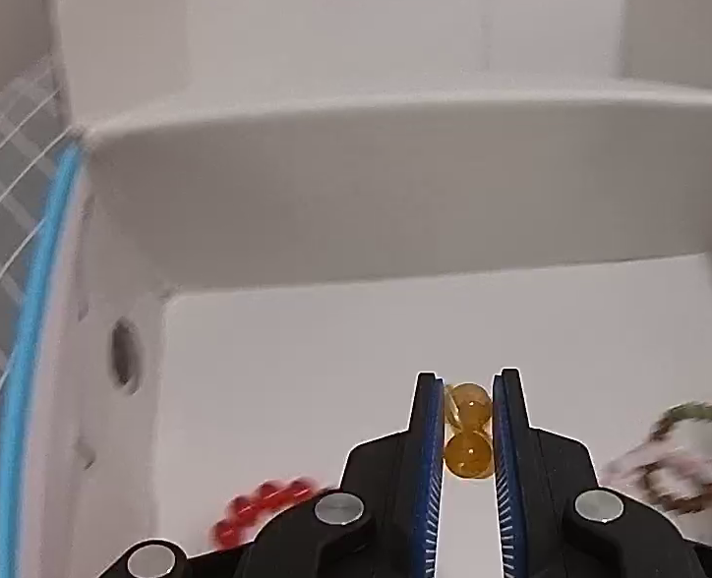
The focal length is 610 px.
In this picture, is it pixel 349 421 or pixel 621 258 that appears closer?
pixel 349 421

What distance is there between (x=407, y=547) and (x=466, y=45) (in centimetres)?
41.6

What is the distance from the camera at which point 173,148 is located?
232 mm

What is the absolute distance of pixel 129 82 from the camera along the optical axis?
0.280 meters

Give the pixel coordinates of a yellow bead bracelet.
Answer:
(469, 435)

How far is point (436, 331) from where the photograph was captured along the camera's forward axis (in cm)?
30.4

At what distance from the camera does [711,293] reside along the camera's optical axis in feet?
0.996

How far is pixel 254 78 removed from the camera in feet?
1.391

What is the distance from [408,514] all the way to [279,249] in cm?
22.3

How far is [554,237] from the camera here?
29.6 cm

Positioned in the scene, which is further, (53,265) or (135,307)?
(135,307)

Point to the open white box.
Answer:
(431, 186)

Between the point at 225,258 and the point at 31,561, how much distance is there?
17.8 cm

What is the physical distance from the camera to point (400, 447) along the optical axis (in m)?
0.096

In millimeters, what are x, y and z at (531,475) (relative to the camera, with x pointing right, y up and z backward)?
(25, -28, -84)

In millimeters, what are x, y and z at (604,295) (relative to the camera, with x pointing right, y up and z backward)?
(134, -4, -309)

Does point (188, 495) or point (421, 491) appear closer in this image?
point (421, 491)

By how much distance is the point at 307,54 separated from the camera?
16.54 inches

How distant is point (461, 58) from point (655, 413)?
0.291 meters
